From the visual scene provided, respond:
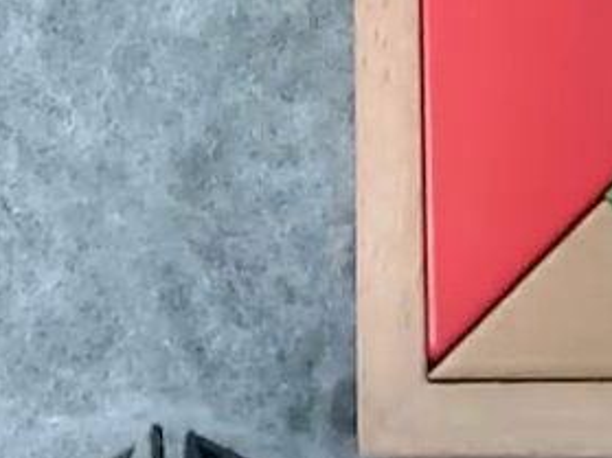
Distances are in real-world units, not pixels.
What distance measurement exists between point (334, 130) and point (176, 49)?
0.031 metres

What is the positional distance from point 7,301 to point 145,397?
2.9 cm

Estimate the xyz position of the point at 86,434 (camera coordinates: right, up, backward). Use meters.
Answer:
(-0.034, -0.032, -0.149)

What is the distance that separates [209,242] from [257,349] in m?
0.019

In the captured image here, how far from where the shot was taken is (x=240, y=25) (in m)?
0.166

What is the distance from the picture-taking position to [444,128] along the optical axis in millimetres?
145

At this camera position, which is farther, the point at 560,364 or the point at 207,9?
the point at 207,9

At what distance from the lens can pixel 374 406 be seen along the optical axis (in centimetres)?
13.5

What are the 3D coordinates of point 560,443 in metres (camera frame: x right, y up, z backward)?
(0.034, -0.028, -0.130)

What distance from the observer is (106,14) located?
17.0cm

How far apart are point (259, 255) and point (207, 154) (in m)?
0.019

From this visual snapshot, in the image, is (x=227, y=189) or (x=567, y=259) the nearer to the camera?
(x=567, y=259)

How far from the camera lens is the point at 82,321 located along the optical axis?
6.10 inches

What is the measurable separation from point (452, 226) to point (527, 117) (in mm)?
19

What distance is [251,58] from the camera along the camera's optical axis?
6.46 inches

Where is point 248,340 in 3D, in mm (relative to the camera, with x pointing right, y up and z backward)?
(-9, -17, -150)

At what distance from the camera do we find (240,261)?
0.154m

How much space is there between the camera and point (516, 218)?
0.457 feet

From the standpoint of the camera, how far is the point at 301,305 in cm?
15.1

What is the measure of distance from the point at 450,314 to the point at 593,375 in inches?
0.80
